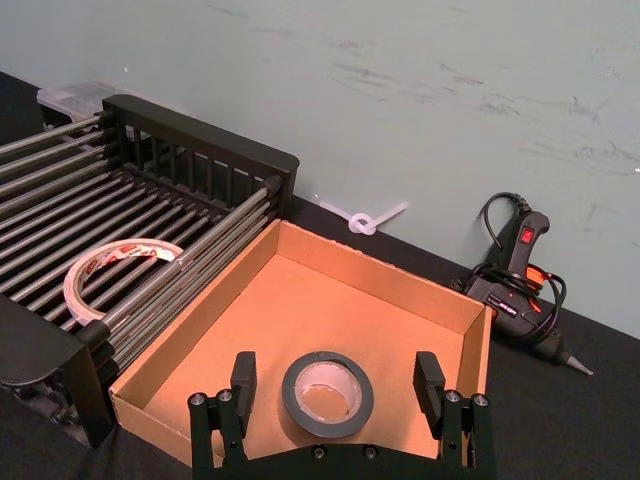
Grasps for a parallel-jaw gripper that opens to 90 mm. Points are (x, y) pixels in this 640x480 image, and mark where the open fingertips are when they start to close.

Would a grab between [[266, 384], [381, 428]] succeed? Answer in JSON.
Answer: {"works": true}

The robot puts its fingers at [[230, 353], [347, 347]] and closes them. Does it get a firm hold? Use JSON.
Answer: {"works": false, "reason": "misses"}

